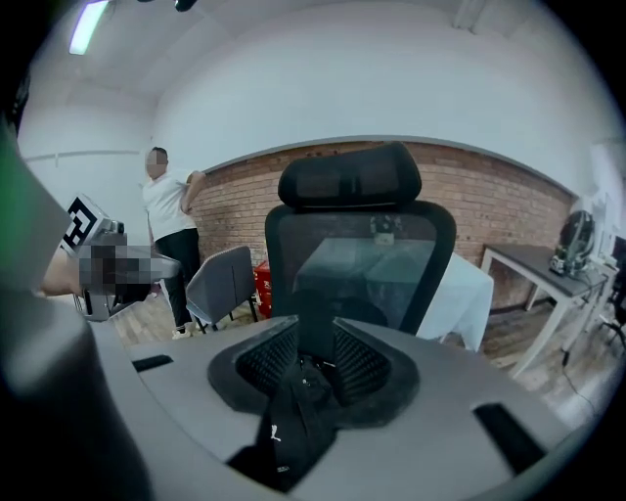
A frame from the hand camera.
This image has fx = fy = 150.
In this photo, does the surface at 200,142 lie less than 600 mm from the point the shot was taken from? no
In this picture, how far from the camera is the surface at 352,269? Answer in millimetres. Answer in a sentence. Seen from the camera, the surface at 352,269 lies at a depth of 357 mm.
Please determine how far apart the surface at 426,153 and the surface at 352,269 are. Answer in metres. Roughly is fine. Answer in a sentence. The straight-line distance between the surface at 426,153 and the surface at 352,269 is 0.99 m.
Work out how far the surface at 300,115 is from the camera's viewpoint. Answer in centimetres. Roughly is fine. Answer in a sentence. The surface at 300,115 appears at a camera distance of 76 cm.
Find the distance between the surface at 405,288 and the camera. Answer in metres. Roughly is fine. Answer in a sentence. The surface at 405,288 sits 0.30 m from the camera.
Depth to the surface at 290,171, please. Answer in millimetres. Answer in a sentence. The distance from the camera to the surface at 290,171 is 377 mm.
